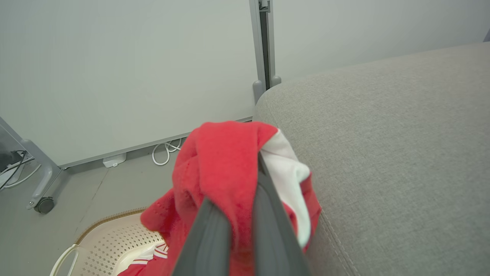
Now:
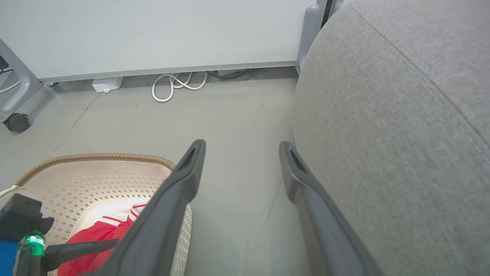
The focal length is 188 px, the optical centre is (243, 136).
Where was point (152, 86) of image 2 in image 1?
[152, 154]
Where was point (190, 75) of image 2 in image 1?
[180, 140]
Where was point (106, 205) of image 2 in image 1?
[133, 252]
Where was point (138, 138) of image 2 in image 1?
[148, 197]
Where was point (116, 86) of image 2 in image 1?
[122, 160]
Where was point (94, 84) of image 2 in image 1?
[104, 162]
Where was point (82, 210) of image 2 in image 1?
[115, 260]
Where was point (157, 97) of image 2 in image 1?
[157, 161]
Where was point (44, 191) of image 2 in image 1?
[91, 247]
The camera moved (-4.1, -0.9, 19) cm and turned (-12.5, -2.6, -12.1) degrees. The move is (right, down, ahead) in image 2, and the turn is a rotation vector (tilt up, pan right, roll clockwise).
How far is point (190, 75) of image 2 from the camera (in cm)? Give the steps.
In image 1: (180, 140)
Lens distortion: small
Without the rotation = (180, 140) rotated by (12.5, 2.6, 12.1) degrees = (193, 86)
Shift in y = 86 - 75 = 11 px
Pixels from centre = 86 - 136 = -50 px
Depth = (focal length * move down - pixels from centre * move ahead) / shift = (188 * (-0.9) - (-50) * 19) / 11 = (-169.2 - (-950)) / 11 = 780.8 / 11 = 71.0 cm
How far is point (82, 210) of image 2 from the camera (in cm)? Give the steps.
In image 1: (115, 260)
Lens distortion: too large to triangulate
Estimated depth ≈ 38.5 cm
